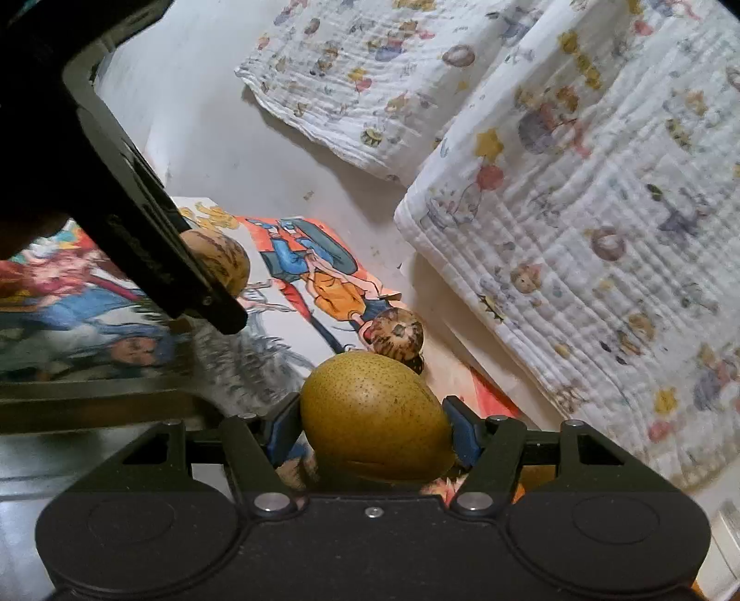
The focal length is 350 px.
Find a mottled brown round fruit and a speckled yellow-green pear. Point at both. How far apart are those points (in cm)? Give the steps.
Mottled brown round fruit: at (398, 335), depth ~ 31.6 cm
Speckled yellow-green pear: at (370, 407), depth ~ 11.5 cm
Gap across the image ~ 2.7 cm
Depth gap = 31.6 - 11.5 = 20.1 cm
Distance = sqrt(gap across the image**2 + depth gap**2) = sqrt(2.7**2 + 20.1**2) = 20.3 cm
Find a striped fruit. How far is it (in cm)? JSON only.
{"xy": [231, 264], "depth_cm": 17.2}
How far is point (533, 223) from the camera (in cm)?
29.8
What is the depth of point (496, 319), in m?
0.326
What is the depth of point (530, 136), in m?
0.271
